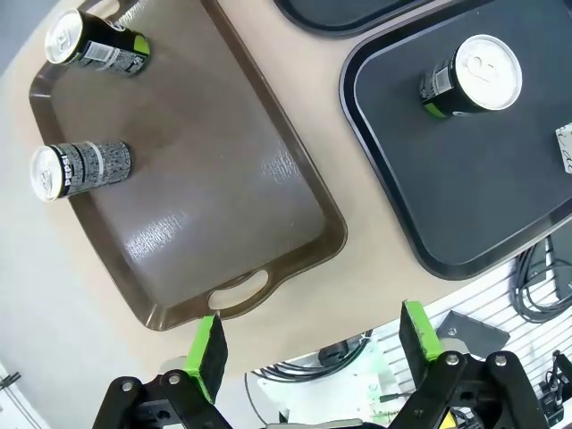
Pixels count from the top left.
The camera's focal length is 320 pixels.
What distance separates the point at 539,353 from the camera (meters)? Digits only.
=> 0.489
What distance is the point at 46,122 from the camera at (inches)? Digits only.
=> 13.3
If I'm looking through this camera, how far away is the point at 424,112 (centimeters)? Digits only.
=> 28.4
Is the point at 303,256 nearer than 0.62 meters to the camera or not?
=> Yes.
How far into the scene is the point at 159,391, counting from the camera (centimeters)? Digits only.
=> 9.1
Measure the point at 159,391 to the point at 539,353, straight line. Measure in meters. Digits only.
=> 0.736
